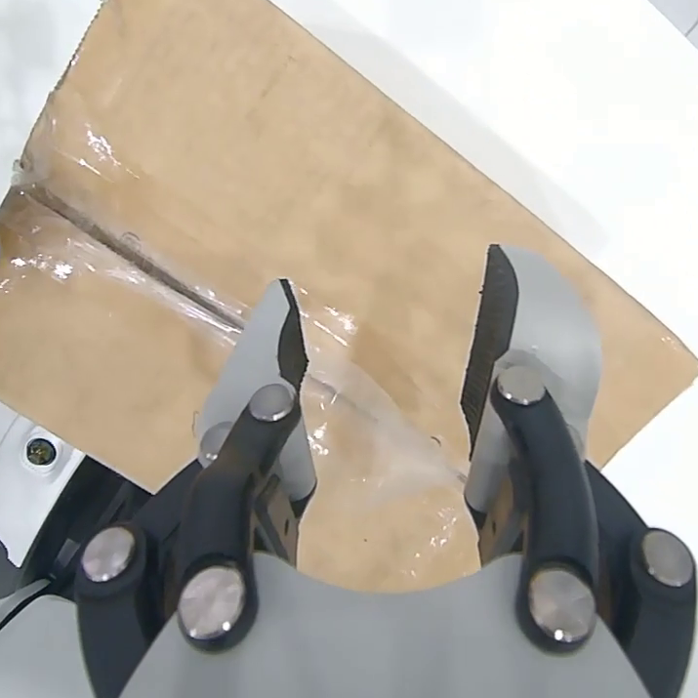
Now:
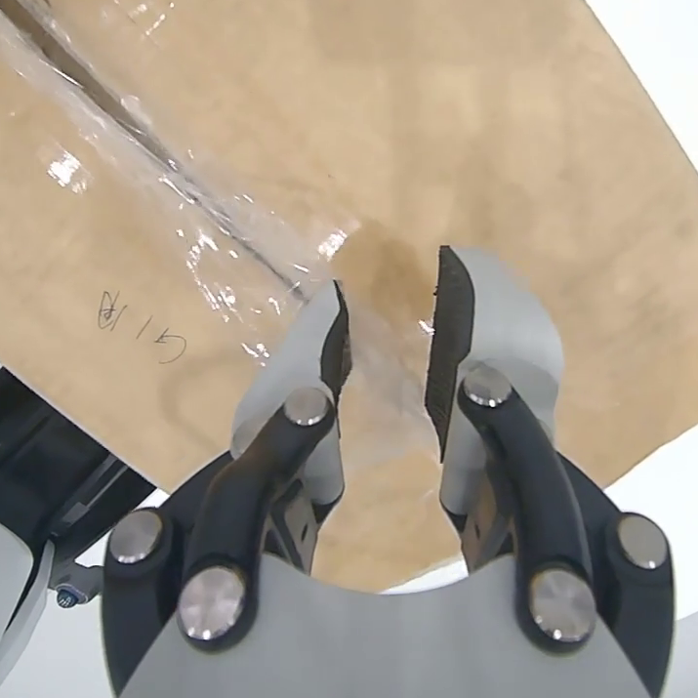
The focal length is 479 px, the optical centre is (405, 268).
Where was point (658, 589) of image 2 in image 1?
on the gripper
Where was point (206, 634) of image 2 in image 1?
on the gripper
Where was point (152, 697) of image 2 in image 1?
on the gripper
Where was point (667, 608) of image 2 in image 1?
on the gripper
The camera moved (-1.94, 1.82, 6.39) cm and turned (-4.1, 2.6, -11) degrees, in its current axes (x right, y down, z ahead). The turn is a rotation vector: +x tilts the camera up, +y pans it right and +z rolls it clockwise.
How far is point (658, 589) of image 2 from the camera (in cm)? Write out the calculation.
Match in image 1: it moves with the camera, so can't triangulate
Estimated depth ≈ 6.6 cm
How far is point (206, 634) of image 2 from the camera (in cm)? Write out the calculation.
Match in image 1: it moves with the camera, so can't triangulate
Estimated depth ≈ 5.8 cm
